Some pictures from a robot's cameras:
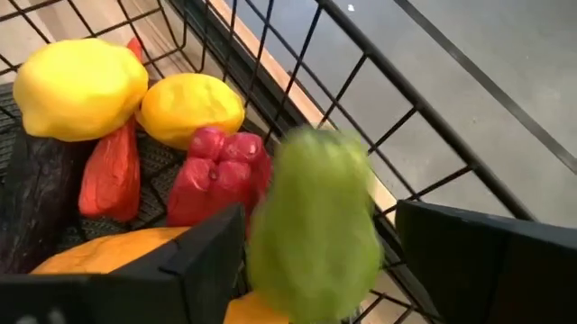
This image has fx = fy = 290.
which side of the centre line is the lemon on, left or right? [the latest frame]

left

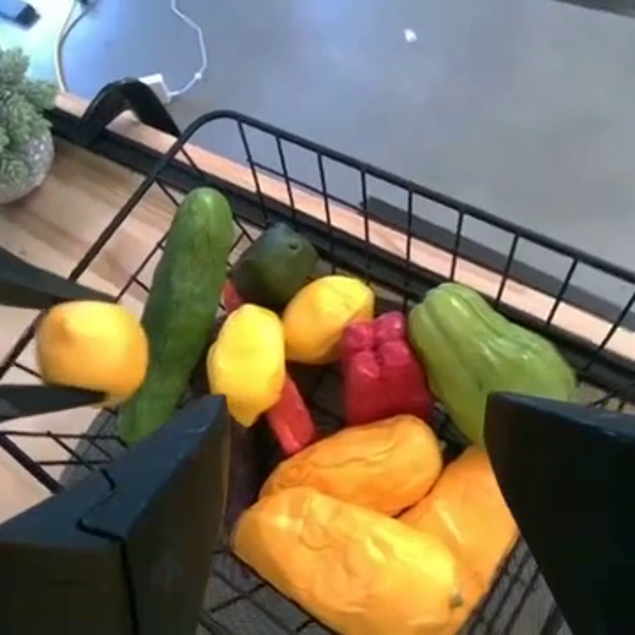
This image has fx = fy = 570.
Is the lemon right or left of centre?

left

